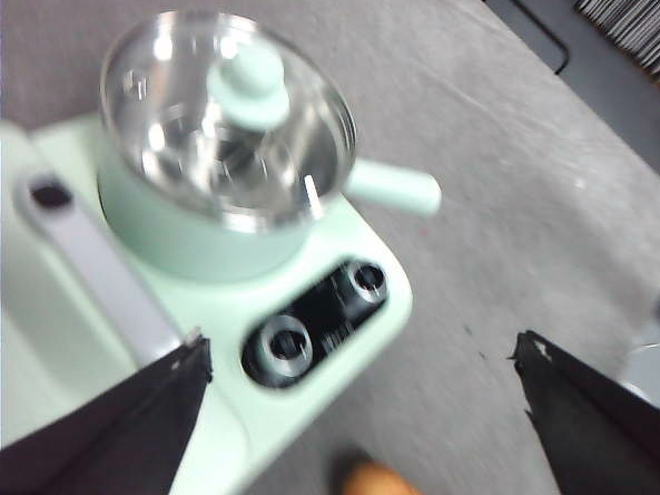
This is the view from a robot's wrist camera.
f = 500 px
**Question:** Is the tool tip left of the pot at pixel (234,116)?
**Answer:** no

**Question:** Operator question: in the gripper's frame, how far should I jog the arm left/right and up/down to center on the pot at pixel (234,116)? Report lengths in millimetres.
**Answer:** 76 mm to the left, 29 mm up

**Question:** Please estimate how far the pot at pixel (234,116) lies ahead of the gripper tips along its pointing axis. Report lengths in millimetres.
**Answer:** 190 mm

